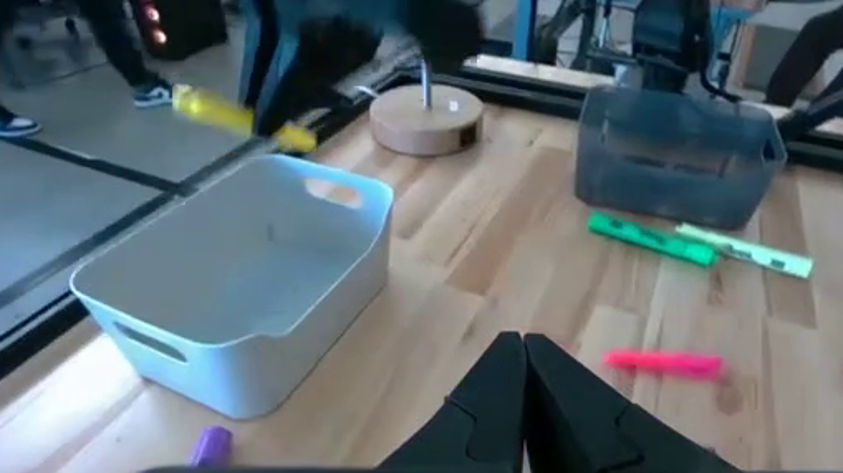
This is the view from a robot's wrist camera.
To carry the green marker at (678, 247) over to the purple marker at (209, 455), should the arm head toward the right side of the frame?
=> no
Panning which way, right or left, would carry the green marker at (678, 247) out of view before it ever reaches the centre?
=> left
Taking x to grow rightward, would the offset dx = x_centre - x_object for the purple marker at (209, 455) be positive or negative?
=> positive
